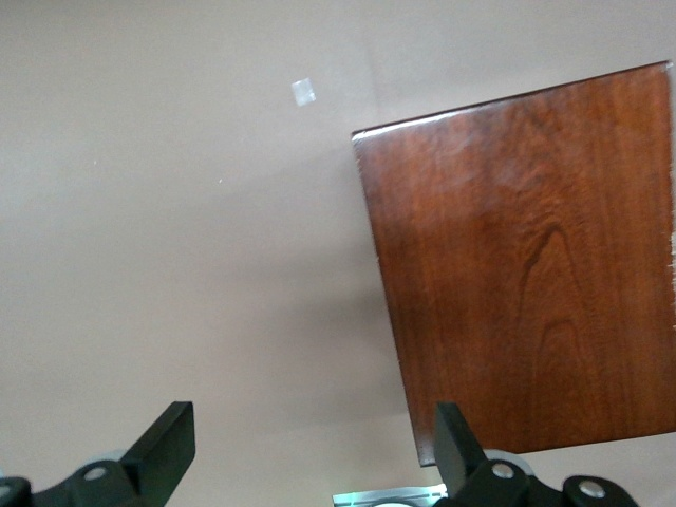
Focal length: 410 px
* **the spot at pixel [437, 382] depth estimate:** 15.6 inches
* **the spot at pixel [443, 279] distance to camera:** 14.6 inches
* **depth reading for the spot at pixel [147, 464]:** 4.6 inches
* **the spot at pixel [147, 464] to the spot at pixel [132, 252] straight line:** 22.0 inches
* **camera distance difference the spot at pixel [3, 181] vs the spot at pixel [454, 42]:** 3.2 inches
